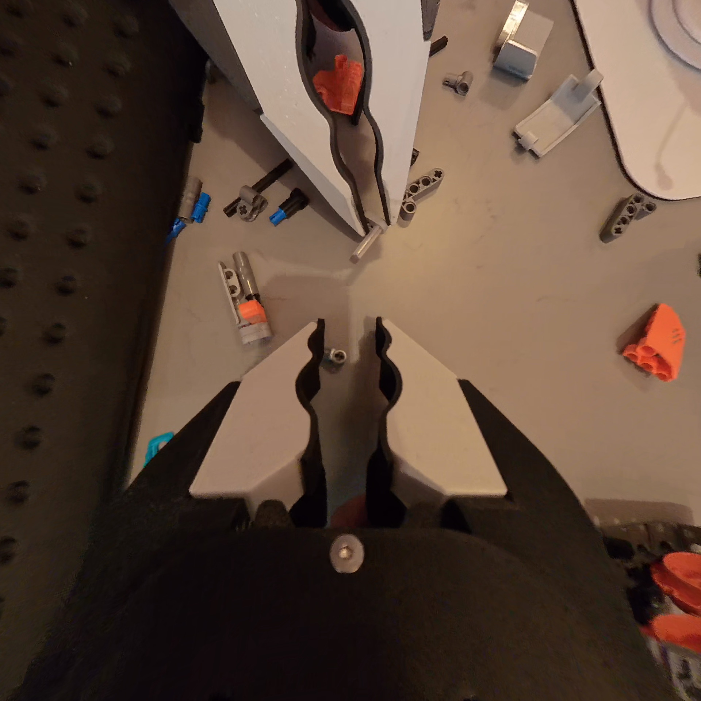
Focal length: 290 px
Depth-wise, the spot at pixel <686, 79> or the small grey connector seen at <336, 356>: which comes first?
The small grey connector seen at <336, 356> is closer.

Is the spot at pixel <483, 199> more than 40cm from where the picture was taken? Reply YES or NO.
NO

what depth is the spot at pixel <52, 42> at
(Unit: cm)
About 14.0cm from the camera.

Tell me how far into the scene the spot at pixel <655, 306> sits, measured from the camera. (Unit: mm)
Estimated at 168mm.

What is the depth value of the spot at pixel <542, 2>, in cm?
Its depth is about 18.7cm.

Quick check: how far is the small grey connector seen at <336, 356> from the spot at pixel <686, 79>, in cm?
Around 27.5cm.

